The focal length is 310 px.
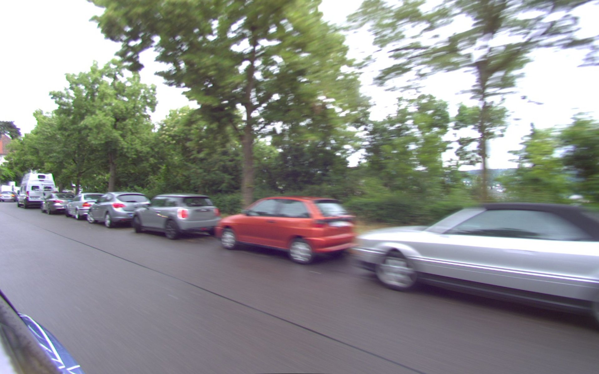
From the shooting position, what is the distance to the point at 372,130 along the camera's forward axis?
15971 millimetres

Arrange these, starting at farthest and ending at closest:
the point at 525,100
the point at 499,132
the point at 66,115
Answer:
the point at 66,115
the point at 499,132
the point at 525,100

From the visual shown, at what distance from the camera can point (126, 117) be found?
2021 centimetres

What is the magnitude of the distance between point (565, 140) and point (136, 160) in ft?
72.4

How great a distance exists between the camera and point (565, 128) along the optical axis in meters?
10.8

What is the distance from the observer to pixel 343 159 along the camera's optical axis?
1722 cm

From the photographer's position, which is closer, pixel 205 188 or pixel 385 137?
pixel 385 137

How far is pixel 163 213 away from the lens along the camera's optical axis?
32.5ft

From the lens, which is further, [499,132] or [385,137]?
[499,132]

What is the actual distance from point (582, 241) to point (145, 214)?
11.1 metres

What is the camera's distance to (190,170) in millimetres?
19097

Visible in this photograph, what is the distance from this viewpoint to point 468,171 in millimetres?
17306

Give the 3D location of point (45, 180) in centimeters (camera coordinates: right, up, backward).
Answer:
(-2202, 45, -2745)

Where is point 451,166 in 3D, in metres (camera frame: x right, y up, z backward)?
(6.16, 0.75, -12.25)

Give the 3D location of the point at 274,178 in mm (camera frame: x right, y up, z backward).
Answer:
(-1119, 384, -17275)

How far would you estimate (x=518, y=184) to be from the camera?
50.4 ft

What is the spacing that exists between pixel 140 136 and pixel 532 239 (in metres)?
21.4

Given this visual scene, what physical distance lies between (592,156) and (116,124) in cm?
2236

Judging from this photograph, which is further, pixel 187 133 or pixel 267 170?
pixel 187 133

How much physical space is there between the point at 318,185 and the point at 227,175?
576 cm

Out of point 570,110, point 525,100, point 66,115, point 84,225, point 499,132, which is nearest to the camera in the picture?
point 525,100

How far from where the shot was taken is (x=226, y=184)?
18594 mm

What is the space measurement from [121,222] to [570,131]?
55.5ft
